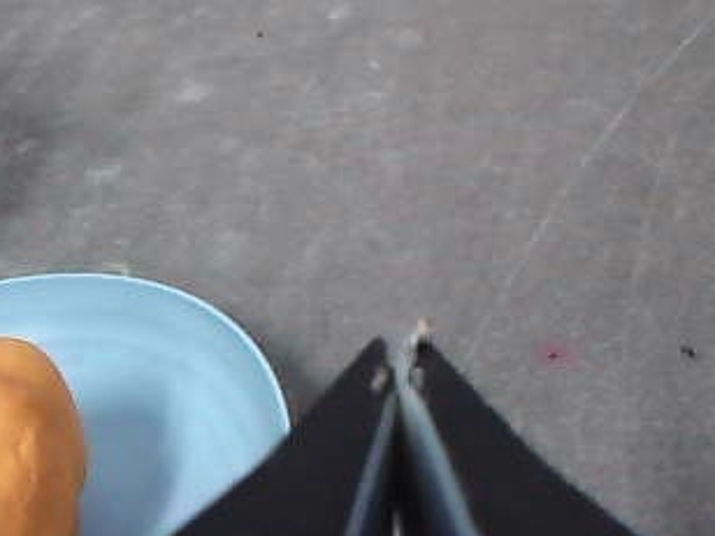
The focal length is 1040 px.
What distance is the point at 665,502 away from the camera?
253 millimetres

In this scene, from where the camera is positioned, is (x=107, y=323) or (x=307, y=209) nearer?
(x=107, y=323)

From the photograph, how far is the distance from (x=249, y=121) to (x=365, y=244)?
0.364 ft

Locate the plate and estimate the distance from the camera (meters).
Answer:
(159, 353), 0.321 meters

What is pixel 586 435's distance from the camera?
0.27 metres

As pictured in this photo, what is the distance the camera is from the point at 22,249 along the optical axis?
1.314 feet

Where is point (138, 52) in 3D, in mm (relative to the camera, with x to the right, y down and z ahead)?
(-110, -108, 519)

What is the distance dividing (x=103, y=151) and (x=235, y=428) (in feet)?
0.64

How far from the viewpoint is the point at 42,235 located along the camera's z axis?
1.329ft

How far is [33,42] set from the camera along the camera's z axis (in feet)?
1.82

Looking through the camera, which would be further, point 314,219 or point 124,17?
point 124,17

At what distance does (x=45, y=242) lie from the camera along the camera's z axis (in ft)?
1.31

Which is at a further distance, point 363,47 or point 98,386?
point 363,47

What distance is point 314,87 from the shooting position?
45.2 centimetres

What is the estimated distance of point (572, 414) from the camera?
28.0 cm

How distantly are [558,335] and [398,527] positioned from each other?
183 millimetres

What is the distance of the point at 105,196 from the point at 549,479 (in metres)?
0.35

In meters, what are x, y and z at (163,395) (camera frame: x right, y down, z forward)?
(-0.056, 0.037, 0.313)
